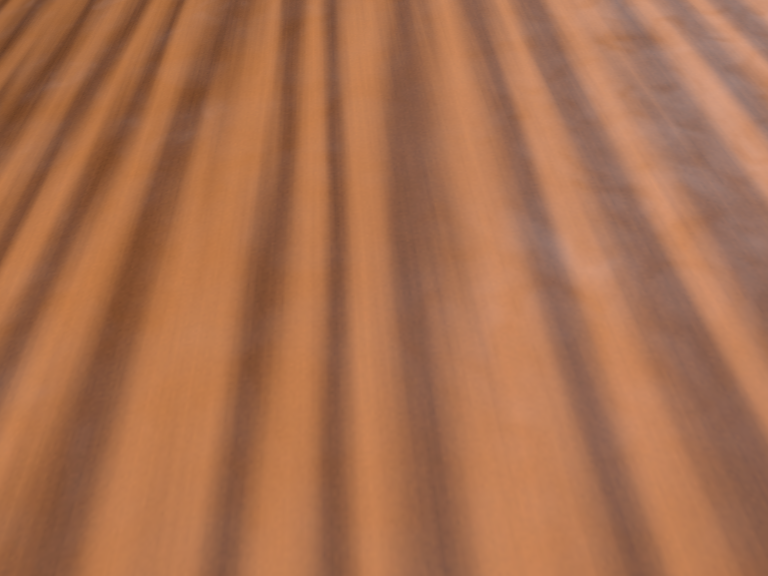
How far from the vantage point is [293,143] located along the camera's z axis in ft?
0.926

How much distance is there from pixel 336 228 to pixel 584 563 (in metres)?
0.179

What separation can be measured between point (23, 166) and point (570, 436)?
0.360 metres

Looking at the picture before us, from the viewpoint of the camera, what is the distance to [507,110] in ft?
0.920

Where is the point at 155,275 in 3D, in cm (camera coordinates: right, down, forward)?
(-11.9, -0.7, 23.3)

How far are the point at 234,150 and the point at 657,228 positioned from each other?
24.5cm

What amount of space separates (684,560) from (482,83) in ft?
0.899

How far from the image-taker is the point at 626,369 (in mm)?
183

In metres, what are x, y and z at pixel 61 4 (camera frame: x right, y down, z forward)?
(-0.309, -0.272, 0.429)

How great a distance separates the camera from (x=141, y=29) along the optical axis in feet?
1.265

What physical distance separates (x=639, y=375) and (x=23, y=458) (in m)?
0.256

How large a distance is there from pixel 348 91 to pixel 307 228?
123 millimetres

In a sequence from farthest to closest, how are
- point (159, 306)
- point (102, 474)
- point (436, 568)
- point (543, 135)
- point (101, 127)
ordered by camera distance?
1. point (101, 127)
2. point (543, 135)
3. point (159, 306)
4. point (102, 474)
5. point (436, 568)

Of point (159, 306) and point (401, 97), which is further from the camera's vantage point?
point (401, 97)

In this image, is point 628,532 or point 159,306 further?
point 159,306

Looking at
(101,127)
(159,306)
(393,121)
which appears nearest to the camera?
(159,306)

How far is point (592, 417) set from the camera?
17.4cm

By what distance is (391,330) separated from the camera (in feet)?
0.665

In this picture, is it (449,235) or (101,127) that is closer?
(449,235)

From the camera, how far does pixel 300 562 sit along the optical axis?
0.512ft

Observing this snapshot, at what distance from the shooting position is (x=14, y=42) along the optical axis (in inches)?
15.51

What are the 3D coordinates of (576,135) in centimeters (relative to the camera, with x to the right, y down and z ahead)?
(11.3, -8.9, 26.2)

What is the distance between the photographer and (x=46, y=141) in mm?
308
